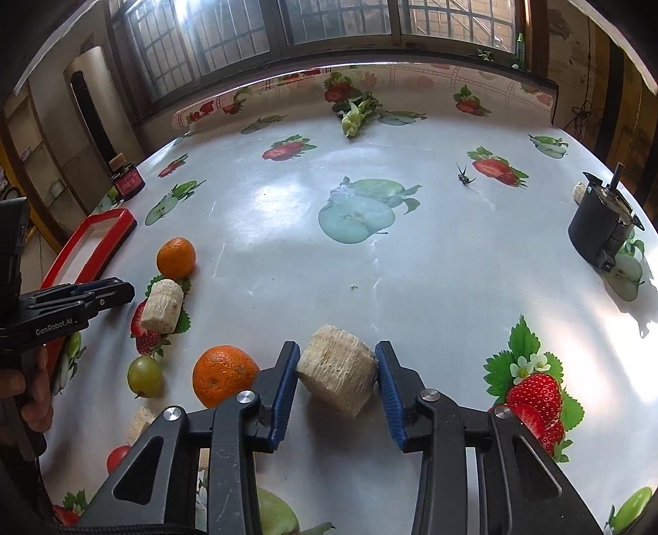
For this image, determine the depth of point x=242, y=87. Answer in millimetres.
384 millimetres

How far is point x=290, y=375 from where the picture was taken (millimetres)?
98 millimetres

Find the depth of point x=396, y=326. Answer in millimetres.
137 millimetres

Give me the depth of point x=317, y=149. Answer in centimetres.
28.7 centimetres

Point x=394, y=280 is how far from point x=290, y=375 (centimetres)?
8.9 centimetres

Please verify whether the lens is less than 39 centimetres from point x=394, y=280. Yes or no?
Yes

